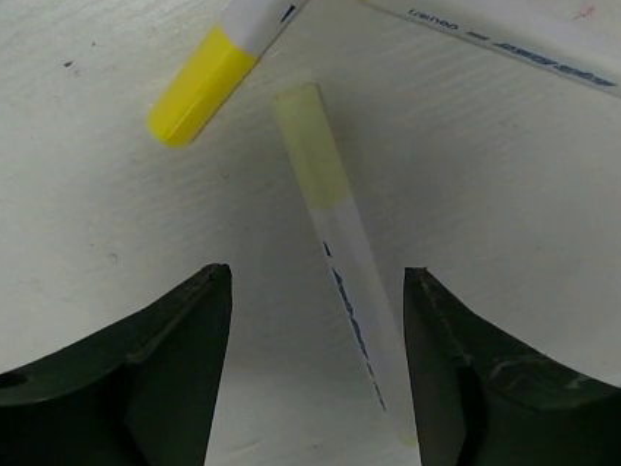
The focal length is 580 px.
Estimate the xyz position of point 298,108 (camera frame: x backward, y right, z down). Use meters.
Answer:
(-0.146, -0.003, -0.032)

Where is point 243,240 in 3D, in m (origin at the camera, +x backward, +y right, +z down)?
(-0.164, -0.019, 0.002)

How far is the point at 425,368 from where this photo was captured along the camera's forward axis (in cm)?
10.6

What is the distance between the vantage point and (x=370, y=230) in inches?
6.44

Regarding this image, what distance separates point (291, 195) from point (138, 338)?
0.072m

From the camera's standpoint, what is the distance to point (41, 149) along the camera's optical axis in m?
0.151

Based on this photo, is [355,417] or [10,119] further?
[355,417]

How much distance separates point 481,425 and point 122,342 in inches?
2.27

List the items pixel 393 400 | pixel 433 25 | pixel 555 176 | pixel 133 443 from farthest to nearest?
pixel 393 400 > pixel 555 176 > pixel 433 25 > pixel 133 443

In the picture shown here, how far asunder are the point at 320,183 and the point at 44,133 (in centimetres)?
7.2

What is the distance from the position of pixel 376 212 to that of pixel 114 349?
0.089 meters

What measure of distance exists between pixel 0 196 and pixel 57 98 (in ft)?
0.109

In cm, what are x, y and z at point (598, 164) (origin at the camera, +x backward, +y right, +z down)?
(-15.6, 8.1, -1.9)

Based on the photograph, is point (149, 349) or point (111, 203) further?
point (111, 203)

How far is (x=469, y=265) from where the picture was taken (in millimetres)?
170

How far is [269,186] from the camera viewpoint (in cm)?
15.7

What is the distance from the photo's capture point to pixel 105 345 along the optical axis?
9.3 centimetres

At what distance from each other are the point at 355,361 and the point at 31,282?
0.100 meters

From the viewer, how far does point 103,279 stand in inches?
6.65

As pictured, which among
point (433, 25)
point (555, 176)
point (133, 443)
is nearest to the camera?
point (133, 443)

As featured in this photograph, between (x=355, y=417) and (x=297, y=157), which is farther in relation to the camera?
(x=355, y=417)

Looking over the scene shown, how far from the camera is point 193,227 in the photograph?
0.532 feet

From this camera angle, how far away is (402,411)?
0.195m
